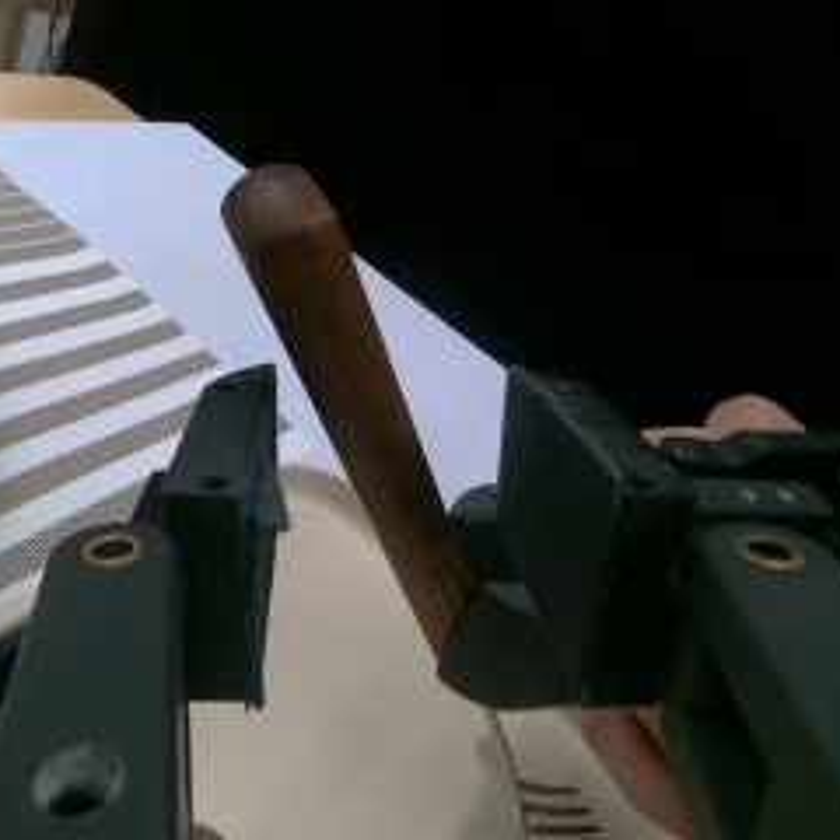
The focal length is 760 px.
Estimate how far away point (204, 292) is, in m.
0.392
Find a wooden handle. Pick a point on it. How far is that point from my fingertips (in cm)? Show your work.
Where the fingertips would meet: pixel (382, 433), depth ≈ 11.2 cm
Wooden handle: pixel (281, 218), depth ≈ 9.7 cm
Forward = object depth - fingertip depth = 9.7 - 11.2 = -1.5 cm
Right of the fingertips ≈ -1.4 cm
Down from the fingertips ≈ -2.8 cm
Distance = √(forward² + right² + down²) = √((-1.5)² + (-1.4)² + (-2.8)²) = 3.5 cm
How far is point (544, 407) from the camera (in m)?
0.095
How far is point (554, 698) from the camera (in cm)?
12.5
